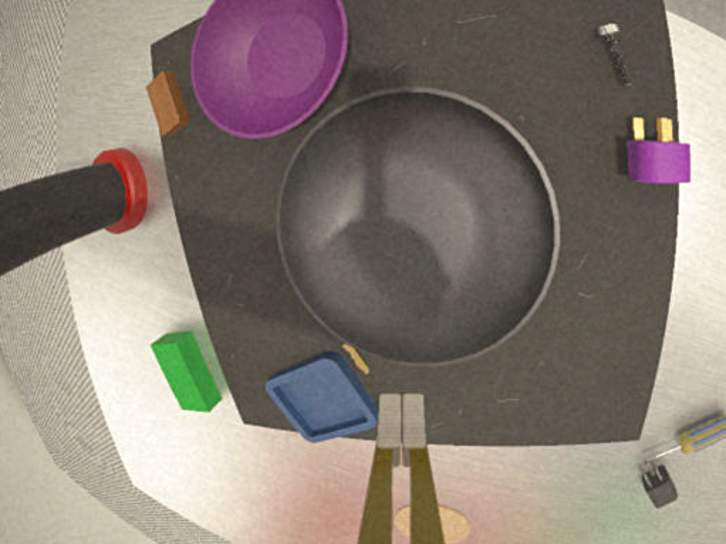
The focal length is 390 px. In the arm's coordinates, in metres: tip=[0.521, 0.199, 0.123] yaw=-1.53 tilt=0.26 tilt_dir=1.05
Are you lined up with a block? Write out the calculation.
Block: at (166, 104)
Going straight down, the gripper lands at: (451, 264)
Error right in the picture ≈ -0.243 m
Error up in the picture ≈ 0.135 m
Picture right, in the arm's axes = (cos(yaw), sin(yaw)) = (cos(-1.53), sin(-1.53)) = (0.041, -0.999)
Picture up, in the arm's axes = (-sin(yaw), cos(yaw)) = (0.999, 0.041)
Move = error right · picture right + error up · picture up = -0.243 · (0.041, -0.999) + 0.135 · (0.999, 0.041) = (0.125, 0.248) m
New position = tip + move = (0.521, 0.199) + (0.125, 0.248) = (0.646, 0.447) m
Length of the move = √(0.125² + 0.248²) = 0.278 m
Lined up (within 0.02 m)? 0.278 ≥ 0.02, so no
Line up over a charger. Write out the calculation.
Charger: at (658, 155)
Going straight down, the gripper lands at: (451, 264)
Error right in the picture ≈ 0.127 m
Error up in the picture ≈ 0.093 m
Picture right, in the arm's axes = (cos(yaw), sin(yaw)) = (cos(-1.53), sin(-1.53)) = (0.041, -0.999)
Picture up, in the arm's axes = (-sin(yaw), cos(yaw)) = (0.999, 0.041)
Move = error right · picture right + error up · picture up = 0.127 · (0.041, -0.999) + 0.093 · (0.999, 0.041) = (0.098, -0.123) m
New position = tip + move = (0.521, 0.199) + (0.098, -0.123) = (0.619, 0.076) m
Length of the move = √(0.098² + (-0.123)²) = 0.157 m
Lined up to begin with (within 0.02 m)? 0.157 ≥ 0.02, so no
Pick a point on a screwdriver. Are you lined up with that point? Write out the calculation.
Screwdriver: at (702, 436)
Going straight down, the gripper lands at: (451, 264)
Error right in the picture ≈ 0.252 m
Error up in the picture ≈ -0.135 m
Picture right, in the arm's axes = (cos(yaw), sin(yaw)) = (cos(-1.53), sin(-1.53)) = (0.041, -0.999)
Picture up, in the arm's axes = (-sin(yaw), cos(yaw)) = (0.999, 0.041)
Move = error right · picture right + error up · picture up = 0.252 · (0.041, -0.999) + (-0.135) · (0.999, 0.041) = (-0.125, -0.257) m
New position = tip + move = (0.521, 0.199) + (-0.125, -0.257) = (0.396, -0.058) m
Length of the move = √((-0.125)² + (-0.257)²) = 0.286 m
Lined up (within 0.02 m)? 0.286 ≥ 0.02, so no
